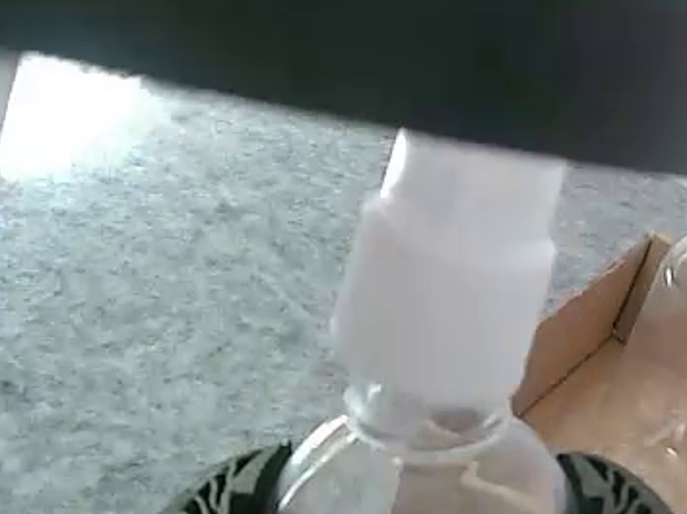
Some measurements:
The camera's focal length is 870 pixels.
- point (x=662, y=291) distance to camera (mm): 251
- point (x=224, y=121) camera depth (mm): 461
- real distance point (x=653, y=299) to point (x=290, y=365) (mm): 131
- point (x=20, y=427) ↔ point (x=224, y=121) distance (mm): 221
- camera range to point (x=20, y=427) (mm): 280
- point (x=290, y=365) z distance from camera (mm): 318
- point (x=653, y=299) z distance from camera (mm): 257
